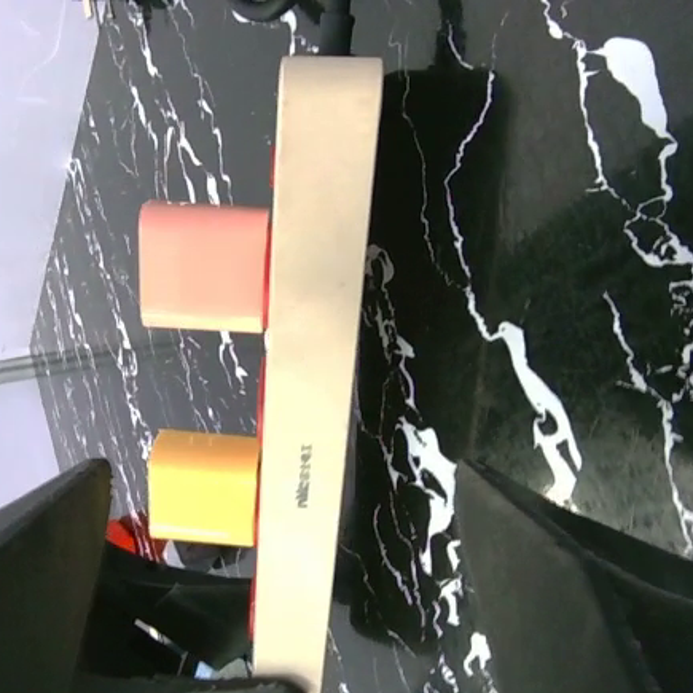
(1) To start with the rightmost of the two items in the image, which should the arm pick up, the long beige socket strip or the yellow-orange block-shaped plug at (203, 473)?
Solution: the long beige socket strip
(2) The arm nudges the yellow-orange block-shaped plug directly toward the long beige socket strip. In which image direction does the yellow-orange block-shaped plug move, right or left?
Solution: right
